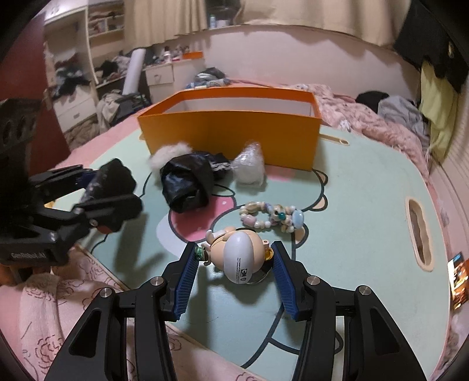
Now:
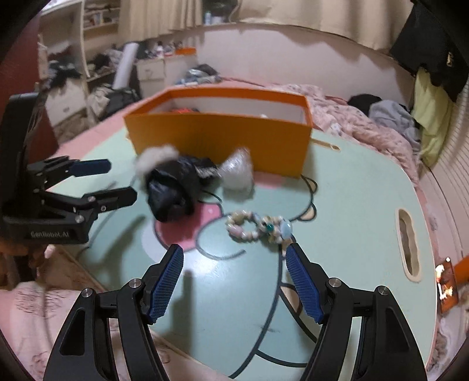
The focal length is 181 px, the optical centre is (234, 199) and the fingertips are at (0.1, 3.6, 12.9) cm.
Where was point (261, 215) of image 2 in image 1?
[273, 205]
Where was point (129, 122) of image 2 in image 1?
[143, 123]
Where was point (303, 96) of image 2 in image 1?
[311, 94]
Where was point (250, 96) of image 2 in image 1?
[259, 95]
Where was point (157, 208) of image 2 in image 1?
[173, 198]
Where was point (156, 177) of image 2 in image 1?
[171, 170]
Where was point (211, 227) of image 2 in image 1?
[226, 218]
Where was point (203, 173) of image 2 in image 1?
[216, 166]
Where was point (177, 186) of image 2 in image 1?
[192, 177]
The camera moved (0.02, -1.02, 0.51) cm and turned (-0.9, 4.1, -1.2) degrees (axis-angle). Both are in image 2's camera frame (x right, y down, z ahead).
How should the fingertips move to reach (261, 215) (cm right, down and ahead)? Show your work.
Match in image 1: (273, 205)
Lens distortion: small
Without the rotation = (273, 205) rotated by (0.9, -4.1, 1.2) degrees = (260, 203)
Shift in y = 203 − 215 = -12 px
Pixels from centre = 203 − 199 = 4 px
Depth = (focal length × move down − pixels from centre × move ahead) ÷ shift = (181 × (-1.02) − 4 × 0.51) ÷ (-12) = (-184.62 − 2.04) ÷ (-12) = -186.66 ÷ (-12) = 15.6 cm
Right of the camera = (x − centre x) × depth ÷ focal length = (261 − 234) × 15.6 ÷ 181 = 2.3 cm
Down from the camera = (y − centre y) × depth ÷ focal length = (215 − 199) × 15.6 ÷ 181 = 1.4 cm
Offset = (right, down, depth) − fingertips = (2.3, 1.4, 15.6) − (0.1, 3.6, 12.9) = (2.2, -2.2, 2.7) cm
Between the fingers? no
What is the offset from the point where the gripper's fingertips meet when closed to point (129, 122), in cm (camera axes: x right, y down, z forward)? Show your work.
Match in image 1: (143, 123)
Lens distortion: too large to triangulate
Estimated depth ≈ 19.9 cm
Right of the camera ≈ -14.2 cm
Down from the camera ≈ -10.3 cm
Offset = (right, down, depth) − fingertips = (-14.2, -10.3, 19.9) − (0.1, 3.6, 12.9) = (-14.3, -13.9, 7.0) cm
Between the fingers? no
